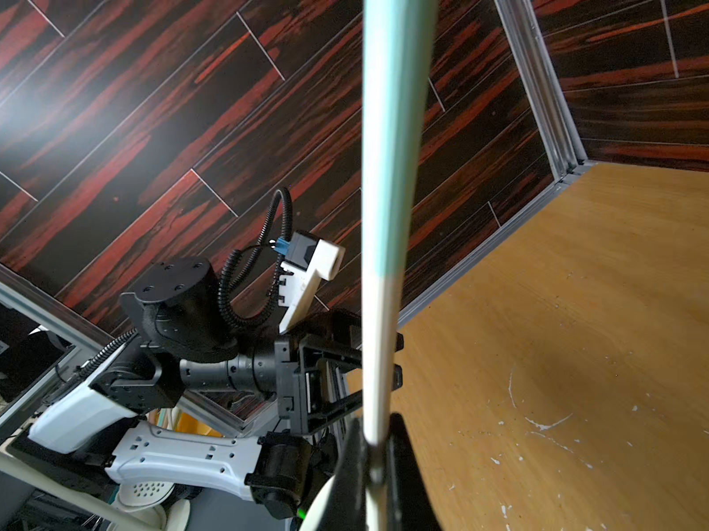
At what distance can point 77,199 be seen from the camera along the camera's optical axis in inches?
21.36

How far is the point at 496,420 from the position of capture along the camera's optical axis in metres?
0.407

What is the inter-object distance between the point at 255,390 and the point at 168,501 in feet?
2.305

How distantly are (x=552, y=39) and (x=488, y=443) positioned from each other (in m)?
0.664

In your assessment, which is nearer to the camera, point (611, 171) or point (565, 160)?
point (611, 171)

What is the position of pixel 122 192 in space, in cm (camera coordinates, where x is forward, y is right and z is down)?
(55.0, -41.7, -12.3)

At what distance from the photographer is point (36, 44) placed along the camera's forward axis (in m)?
0.460

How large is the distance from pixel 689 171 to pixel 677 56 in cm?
17.5

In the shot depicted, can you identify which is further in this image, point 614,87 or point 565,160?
point 565,160

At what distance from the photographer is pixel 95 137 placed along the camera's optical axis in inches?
20.19

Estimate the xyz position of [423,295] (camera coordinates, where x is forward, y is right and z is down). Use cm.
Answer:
(73.8, 17.5, 6.9)

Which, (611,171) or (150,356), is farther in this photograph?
(611,171)

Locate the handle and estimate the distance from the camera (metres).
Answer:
(383,229), 0.051 metres

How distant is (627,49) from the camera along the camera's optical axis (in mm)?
441

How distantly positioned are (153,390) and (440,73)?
64.7 centimetres

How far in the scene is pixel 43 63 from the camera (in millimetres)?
469

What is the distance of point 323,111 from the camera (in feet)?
1.827

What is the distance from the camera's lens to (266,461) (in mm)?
410
